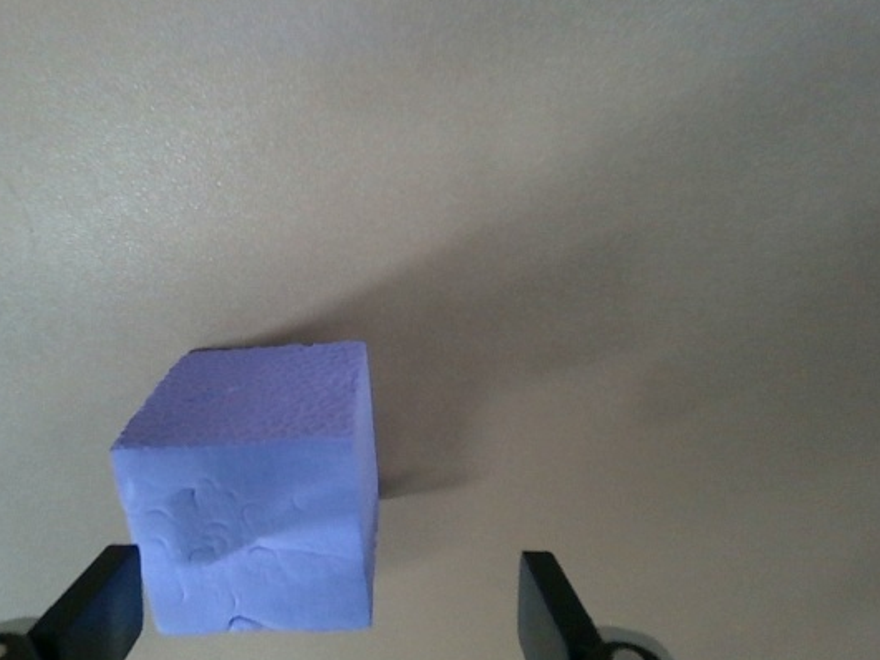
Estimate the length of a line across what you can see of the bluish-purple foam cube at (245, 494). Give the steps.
True size ≈ 7.9 cm
Edge pixels: (237, 350), (253, 628)
Size in the image = √((253 − 237)² + (628 − 350)²) = 278 px
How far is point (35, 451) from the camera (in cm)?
22.0
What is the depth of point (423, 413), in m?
0.209
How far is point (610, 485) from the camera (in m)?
0.215
